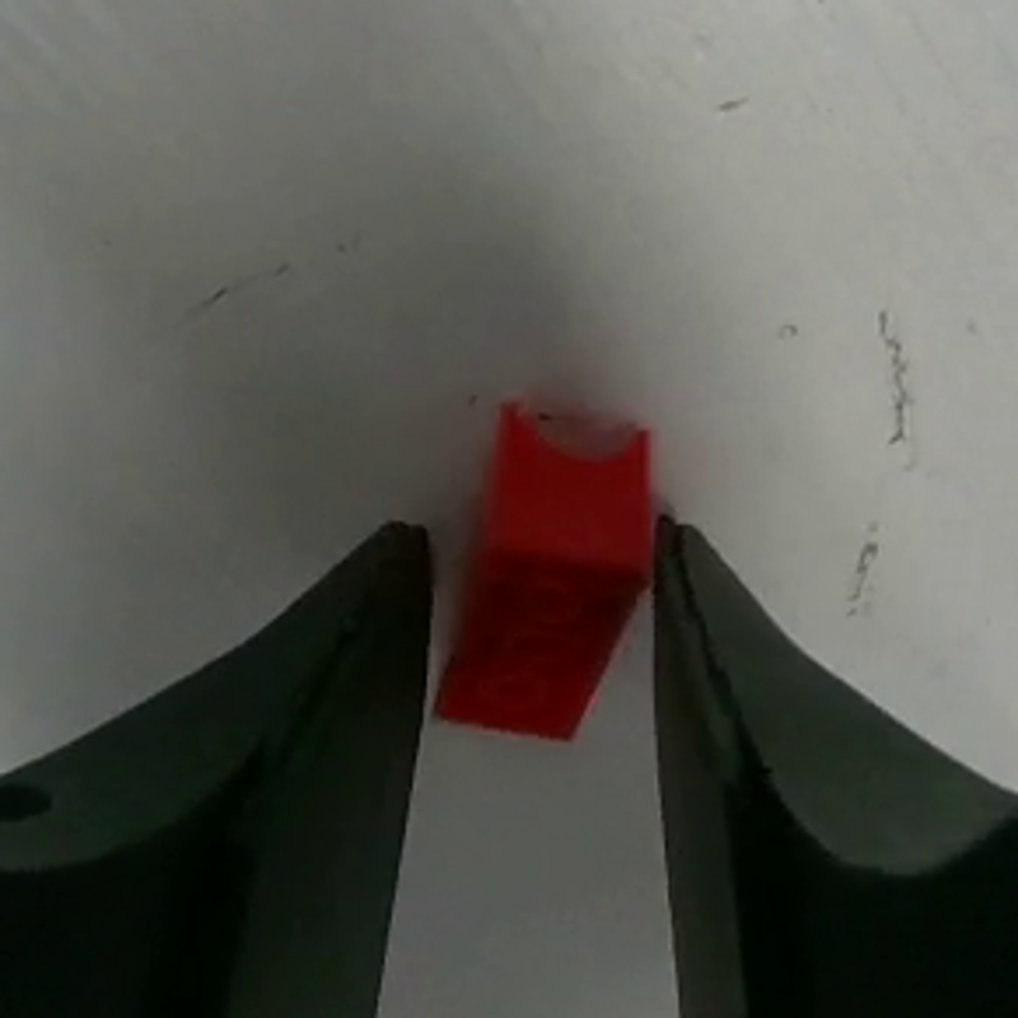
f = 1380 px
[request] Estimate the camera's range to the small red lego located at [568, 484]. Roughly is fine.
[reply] 14 centimetres
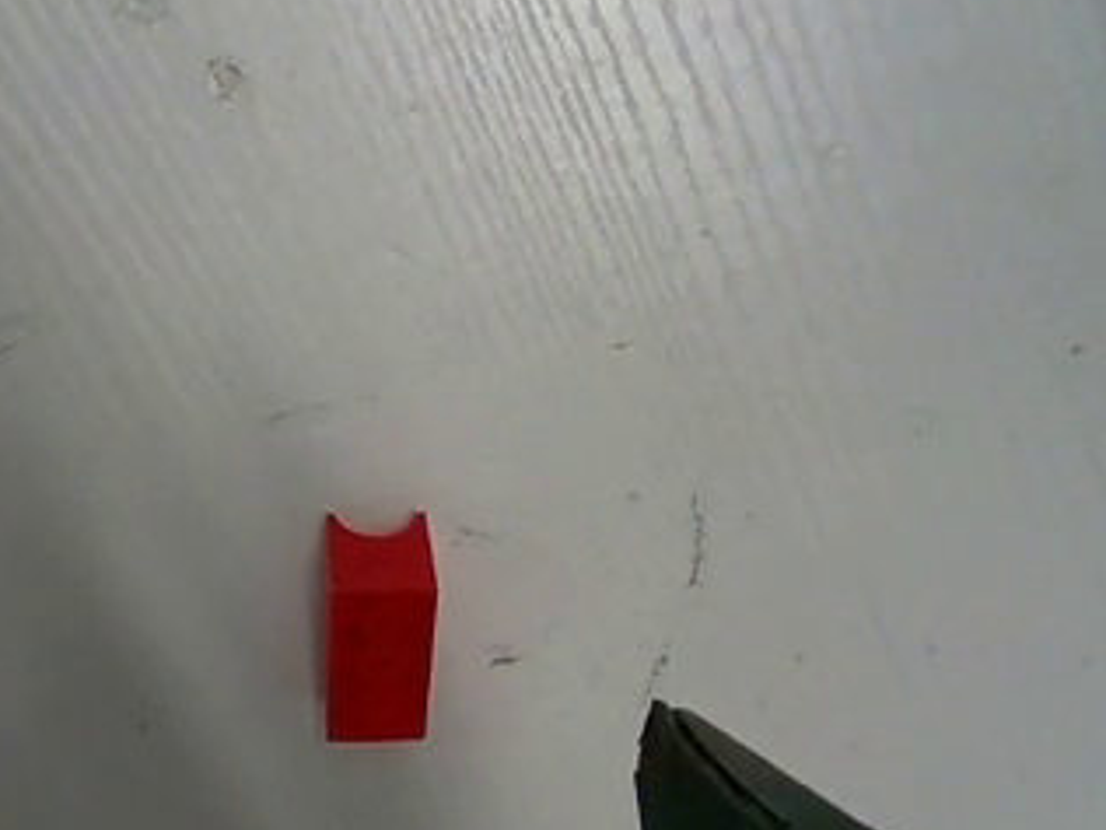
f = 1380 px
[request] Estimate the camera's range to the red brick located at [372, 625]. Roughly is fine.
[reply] 21 centimetres
